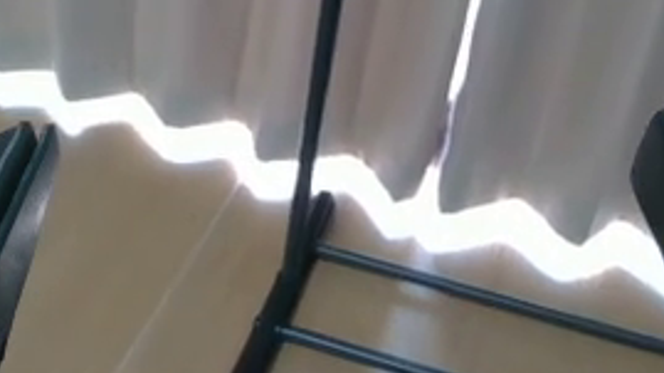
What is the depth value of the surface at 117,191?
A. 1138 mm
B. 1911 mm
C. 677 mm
A
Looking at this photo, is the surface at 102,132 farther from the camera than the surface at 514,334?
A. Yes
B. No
A
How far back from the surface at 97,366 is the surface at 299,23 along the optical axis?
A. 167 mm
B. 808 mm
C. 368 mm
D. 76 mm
A
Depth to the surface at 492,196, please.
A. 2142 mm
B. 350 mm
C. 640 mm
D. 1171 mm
D
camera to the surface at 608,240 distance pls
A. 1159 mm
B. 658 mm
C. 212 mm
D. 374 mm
A
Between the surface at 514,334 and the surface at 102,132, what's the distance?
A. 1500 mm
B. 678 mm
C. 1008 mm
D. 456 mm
B
